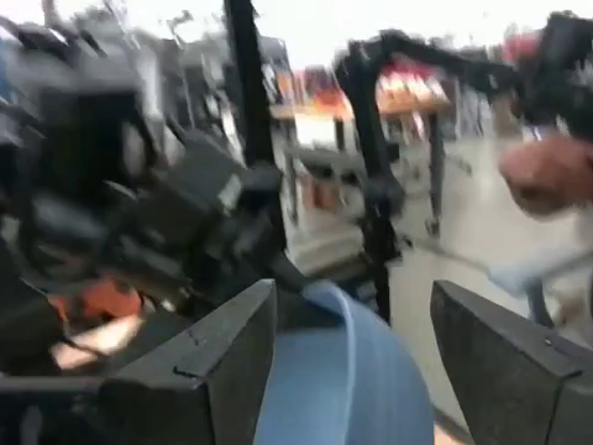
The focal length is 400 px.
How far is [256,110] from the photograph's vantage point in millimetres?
570

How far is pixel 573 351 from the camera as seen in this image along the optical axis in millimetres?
63

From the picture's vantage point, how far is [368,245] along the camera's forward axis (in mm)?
786

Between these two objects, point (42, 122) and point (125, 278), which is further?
point (125, 278)

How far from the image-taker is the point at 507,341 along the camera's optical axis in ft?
0.22

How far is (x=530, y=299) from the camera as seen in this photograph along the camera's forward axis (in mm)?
889

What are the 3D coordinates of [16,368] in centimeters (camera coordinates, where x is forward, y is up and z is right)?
(50.8, -18.1, -34.5)

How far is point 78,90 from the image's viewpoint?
0.20 m

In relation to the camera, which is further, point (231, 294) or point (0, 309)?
point (0, 309)

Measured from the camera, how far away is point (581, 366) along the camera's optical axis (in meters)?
0.06

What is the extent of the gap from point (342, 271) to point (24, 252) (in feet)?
1.87

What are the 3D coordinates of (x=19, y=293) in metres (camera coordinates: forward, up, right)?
(0.491, -0.085, -0.330)

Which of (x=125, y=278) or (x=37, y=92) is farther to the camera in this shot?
(x=125, y=278)

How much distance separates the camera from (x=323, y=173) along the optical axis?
3.27 m

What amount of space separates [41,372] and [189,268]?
16.74 inches

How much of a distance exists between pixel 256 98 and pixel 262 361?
0.52 metres

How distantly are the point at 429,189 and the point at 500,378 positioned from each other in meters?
3.17
